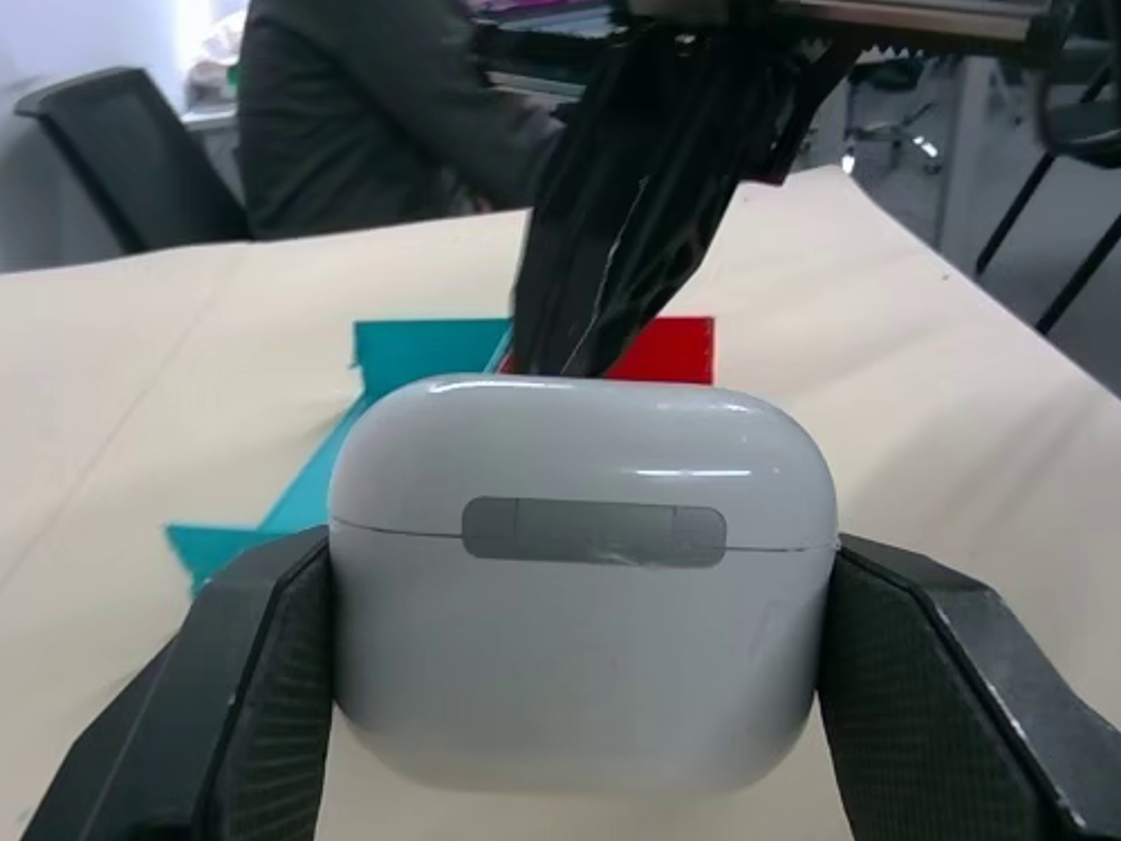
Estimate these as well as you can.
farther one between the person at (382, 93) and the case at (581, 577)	the person
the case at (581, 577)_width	4.9 cm
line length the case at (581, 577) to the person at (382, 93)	93.1 cm
